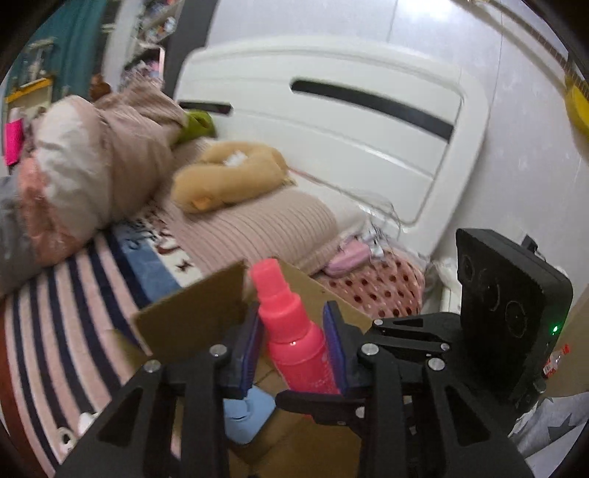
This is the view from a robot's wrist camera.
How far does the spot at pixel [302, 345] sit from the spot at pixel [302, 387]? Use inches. The actual distance between the spot at pixel [302, 387] and the spot at pixel [302, 345] is close to 1.3 in.
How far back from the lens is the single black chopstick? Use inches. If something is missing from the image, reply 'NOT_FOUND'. NOT_FOUND
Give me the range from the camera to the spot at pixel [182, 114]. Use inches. The spot at pixel [182, 114] is at a depth of 20.6 in.
